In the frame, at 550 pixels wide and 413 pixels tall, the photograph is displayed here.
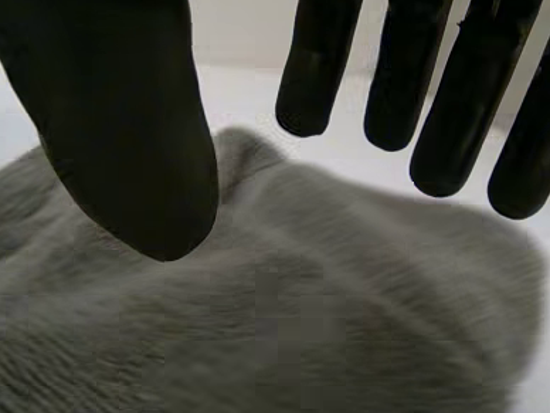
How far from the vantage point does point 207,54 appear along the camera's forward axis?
2.526ft

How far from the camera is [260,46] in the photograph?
806mm

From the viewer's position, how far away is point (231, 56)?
788mm

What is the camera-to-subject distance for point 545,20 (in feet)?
2.257

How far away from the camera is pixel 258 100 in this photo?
70.8cm

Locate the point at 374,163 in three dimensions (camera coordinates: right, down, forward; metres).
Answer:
(0.114, -0.048, 0.626)

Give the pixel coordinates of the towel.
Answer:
[206, 410]

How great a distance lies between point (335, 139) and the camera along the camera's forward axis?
2.178 feet

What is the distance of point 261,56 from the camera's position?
0.811m

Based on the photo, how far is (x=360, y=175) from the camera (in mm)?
600
